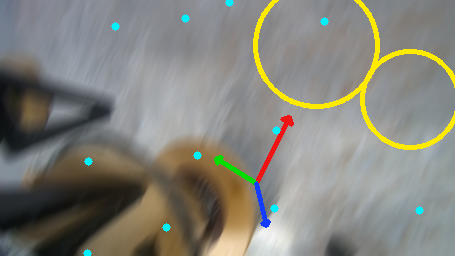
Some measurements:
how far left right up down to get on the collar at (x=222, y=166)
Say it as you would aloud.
left by one centimetre, up by two centimetres

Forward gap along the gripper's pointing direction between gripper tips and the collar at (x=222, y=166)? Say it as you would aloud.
five centimetres

